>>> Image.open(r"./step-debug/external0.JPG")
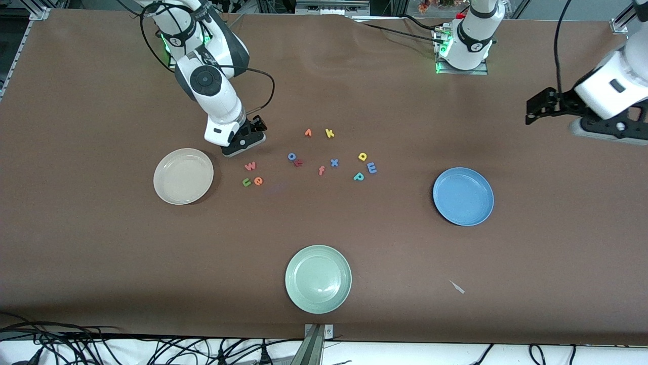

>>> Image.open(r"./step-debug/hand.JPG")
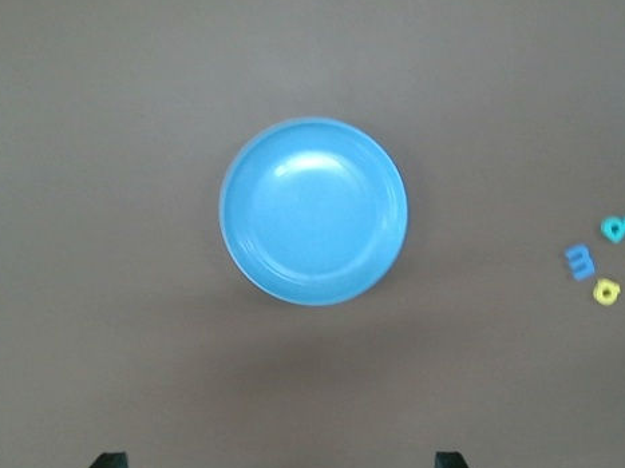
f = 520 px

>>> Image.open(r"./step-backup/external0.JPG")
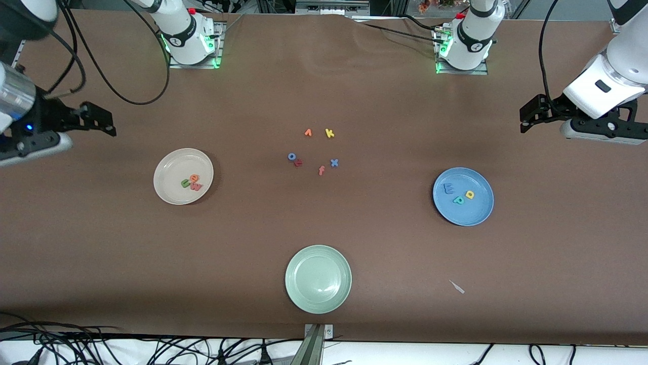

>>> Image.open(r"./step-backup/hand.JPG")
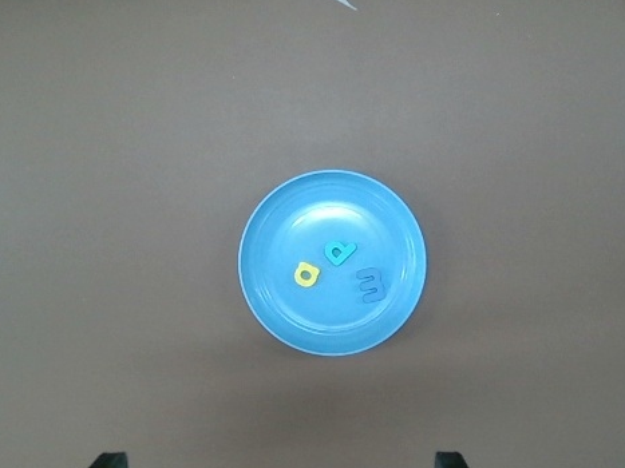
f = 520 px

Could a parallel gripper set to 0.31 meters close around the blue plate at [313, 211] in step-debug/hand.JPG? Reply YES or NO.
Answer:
YES
